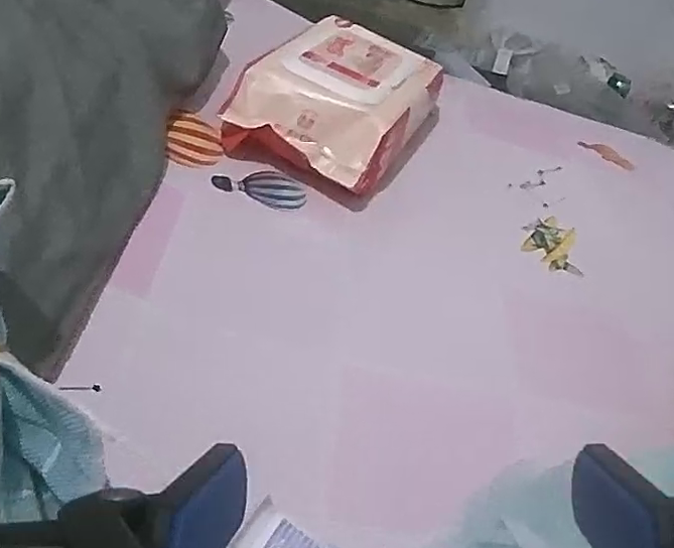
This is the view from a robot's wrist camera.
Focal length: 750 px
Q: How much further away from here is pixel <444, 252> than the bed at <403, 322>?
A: By about 6.3 cm.
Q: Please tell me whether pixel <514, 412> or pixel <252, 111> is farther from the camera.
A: I think pixel <252, 111>.
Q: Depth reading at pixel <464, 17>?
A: That's 230.8 cm.
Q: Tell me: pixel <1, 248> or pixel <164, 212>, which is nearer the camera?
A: That would be pixel <1, 248>.
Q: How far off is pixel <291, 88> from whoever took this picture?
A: Maybe 48.4 cm.
